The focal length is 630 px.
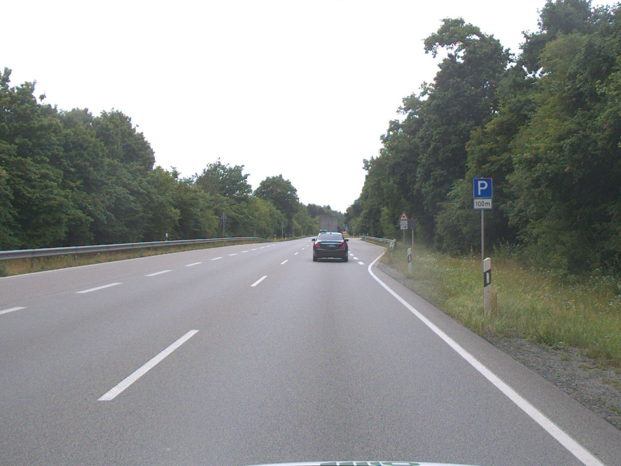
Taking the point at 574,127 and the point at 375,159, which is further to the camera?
the point at 375,159

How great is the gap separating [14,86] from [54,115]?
5834mm

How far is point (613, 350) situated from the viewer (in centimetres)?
797

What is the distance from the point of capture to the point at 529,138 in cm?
2372

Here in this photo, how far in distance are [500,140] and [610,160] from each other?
1543cm

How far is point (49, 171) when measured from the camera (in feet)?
111

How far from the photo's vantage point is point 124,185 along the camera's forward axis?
4392 centimetres

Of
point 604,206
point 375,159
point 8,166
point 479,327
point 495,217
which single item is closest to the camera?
point 479,327

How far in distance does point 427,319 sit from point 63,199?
2543 centimetres

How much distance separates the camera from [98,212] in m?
36.1

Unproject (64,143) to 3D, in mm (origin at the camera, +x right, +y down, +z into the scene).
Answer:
(-13721, -4750, 35550)

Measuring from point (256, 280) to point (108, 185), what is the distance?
2142cm

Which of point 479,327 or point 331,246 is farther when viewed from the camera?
point 331,246

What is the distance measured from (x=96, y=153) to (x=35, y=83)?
485 centimetres

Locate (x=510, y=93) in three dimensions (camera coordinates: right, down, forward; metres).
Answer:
(10.32, -6.83, 31.85)

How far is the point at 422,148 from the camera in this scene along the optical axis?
160ft

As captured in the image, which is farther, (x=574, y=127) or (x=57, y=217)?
(x=57, y=217)

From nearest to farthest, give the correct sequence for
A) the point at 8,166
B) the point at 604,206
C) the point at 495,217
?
1. the point at 604,206
2. the point at 8,166
3. the point at 495,217

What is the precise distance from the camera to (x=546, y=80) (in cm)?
2292

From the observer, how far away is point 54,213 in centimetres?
3170

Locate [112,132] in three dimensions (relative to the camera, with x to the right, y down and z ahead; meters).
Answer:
(-13.89, -6.75, 44.59)

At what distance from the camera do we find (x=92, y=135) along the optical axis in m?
38.5

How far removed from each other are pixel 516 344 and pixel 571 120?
12.4m
